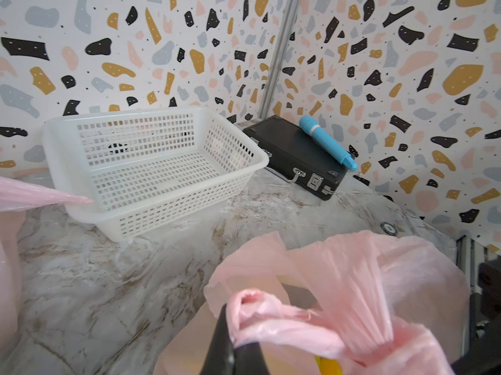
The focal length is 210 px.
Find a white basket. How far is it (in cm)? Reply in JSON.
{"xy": [155, 163], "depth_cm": 49.5}
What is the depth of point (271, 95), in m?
0.820
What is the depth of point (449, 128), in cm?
53.6
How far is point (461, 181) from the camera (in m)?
0.554
